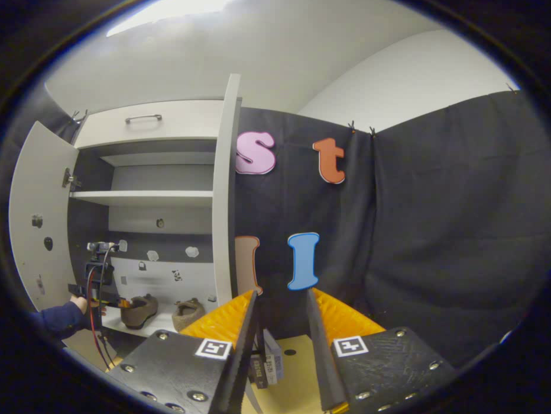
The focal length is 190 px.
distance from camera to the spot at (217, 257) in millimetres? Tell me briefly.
Depth: 162 mm.
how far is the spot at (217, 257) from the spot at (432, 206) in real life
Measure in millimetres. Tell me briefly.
Looks like 836 mm.
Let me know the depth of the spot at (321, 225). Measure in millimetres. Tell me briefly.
Roughly 804 mm from the viewpoint.
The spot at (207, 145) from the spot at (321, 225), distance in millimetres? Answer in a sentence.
That's roughly 585 mm.
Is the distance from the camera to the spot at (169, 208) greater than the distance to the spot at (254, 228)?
No.
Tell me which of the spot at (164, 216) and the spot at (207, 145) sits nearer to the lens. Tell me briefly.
The spot at (207, 145), by the look of it.
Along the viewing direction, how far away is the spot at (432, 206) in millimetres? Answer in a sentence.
The depth is 598 mm.
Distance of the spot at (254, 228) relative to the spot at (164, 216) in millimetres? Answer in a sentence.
It comes to 352 mm.
